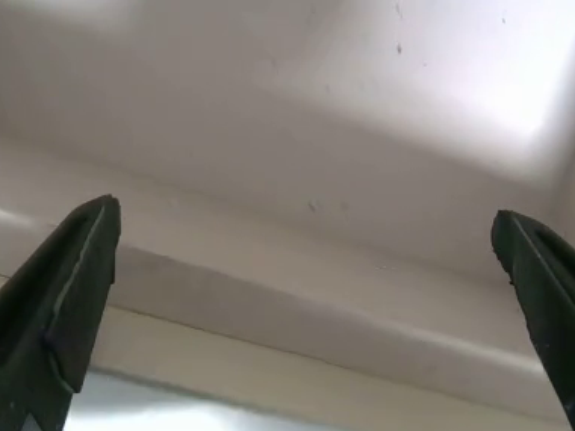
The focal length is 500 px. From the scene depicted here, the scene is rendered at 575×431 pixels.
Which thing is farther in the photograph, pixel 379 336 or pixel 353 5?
pixel 353 5

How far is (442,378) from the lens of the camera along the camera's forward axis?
0.158 meters

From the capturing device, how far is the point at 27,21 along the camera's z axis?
9.73 inches

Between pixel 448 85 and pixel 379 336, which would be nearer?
pixel 379 336

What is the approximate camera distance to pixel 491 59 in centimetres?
27.7

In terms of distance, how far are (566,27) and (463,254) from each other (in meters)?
0.135

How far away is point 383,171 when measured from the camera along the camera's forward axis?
285 mm

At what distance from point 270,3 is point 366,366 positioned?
7.50 inches

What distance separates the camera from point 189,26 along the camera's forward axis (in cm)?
25.7

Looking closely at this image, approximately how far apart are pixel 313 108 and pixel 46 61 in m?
0.141

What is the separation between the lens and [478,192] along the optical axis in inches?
11.50

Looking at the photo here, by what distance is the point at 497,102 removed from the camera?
0.282 m

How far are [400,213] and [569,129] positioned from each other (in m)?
0.105

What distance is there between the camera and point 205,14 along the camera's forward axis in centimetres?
25.7

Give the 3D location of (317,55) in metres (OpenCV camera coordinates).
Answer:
(0.015, -0.085, 0.268)

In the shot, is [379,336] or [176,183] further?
[176,183]

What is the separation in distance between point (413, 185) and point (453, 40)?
81mm

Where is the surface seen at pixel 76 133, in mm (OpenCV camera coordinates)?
(-112, -43, 261)

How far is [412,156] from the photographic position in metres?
0.285

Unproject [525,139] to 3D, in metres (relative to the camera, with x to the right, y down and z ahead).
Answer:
(0.136, -0.043, 0.287)

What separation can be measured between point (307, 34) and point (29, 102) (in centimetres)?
14.9
